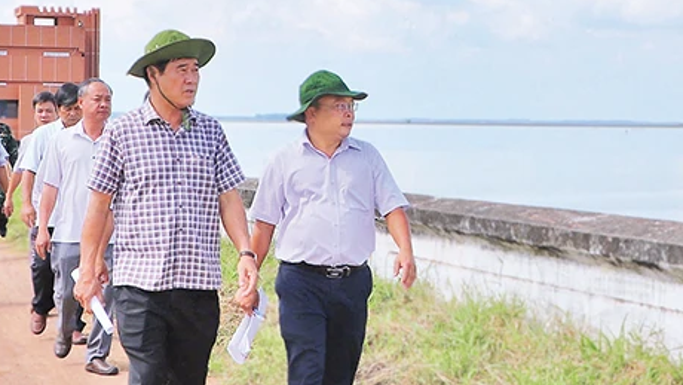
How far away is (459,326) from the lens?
23.5ft

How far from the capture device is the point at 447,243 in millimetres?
8122

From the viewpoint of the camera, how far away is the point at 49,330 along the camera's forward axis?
384 inches

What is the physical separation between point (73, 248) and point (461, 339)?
268cm

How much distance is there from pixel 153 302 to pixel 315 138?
109 cm

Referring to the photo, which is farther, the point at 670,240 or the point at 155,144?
the point at 670,240

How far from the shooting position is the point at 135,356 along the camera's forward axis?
5.11 m

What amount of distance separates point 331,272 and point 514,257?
2170 millimetres

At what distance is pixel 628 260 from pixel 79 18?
74.5ft

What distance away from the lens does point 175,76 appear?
5127mm

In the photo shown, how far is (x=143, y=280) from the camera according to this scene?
5052 mm

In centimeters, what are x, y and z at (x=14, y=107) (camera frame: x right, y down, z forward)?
(-718, -186, 2757)

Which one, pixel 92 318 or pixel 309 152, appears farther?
pixel 92 318

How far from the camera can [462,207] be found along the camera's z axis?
8.18 metres

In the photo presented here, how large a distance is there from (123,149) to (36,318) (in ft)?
15.0

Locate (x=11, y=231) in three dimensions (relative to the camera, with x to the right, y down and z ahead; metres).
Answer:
(-4.34, 0.51, 16.50)

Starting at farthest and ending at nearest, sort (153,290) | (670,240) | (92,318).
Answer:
(92,318), (670,240), (153,290)

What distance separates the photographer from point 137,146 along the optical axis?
16.7ft

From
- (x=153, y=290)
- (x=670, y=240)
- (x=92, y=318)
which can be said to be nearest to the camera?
(x=153, y=290)

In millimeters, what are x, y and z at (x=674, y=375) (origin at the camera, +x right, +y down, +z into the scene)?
(1593, 873, 5847)

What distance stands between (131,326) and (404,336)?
2.59 m

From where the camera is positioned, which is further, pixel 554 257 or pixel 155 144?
pixel 554 257

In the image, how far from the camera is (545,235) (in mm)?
7002
